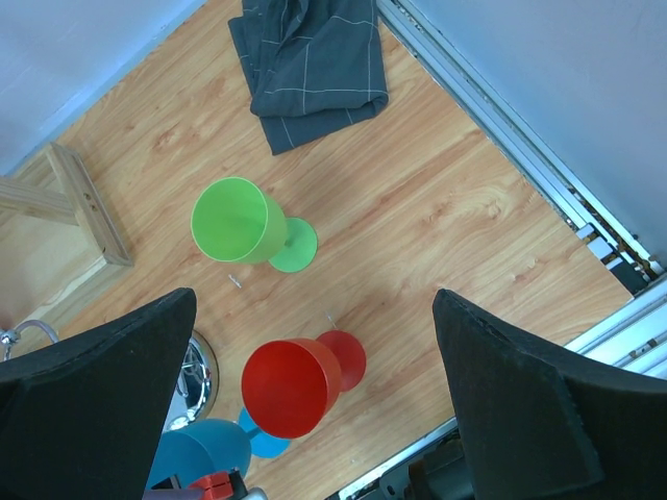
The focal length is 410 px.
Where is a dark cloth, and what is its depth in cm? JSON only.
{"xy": [309, 52], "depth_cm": 52.2}
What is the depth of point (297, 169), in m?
0.561
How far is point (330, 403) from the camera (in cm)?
35.7
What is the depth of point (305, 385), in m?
0.367
